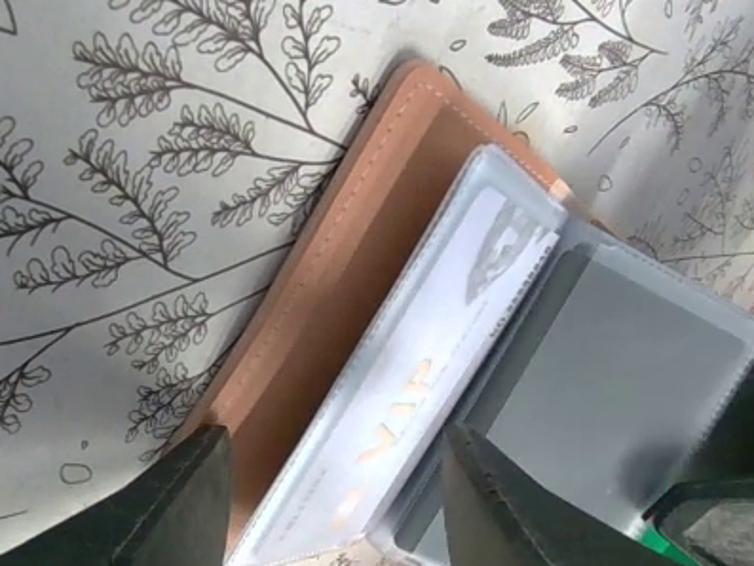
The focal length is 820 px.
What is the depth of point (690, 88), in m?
0.22
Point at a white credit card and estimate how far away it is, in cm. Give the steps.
Location: (489, 242)
Endpoints: (295, 560), (527, 176)
Span in pixels = √((527 - 295)² + (560 - 176)²) = 449 px
Actual span ≈ 9.2 cm
Distance = focal length · actual span / span in pixels = 820 · 9.2 / 449 = 16.8 cm
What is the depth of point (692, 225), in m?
0.28
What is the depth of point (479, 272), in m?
0.17
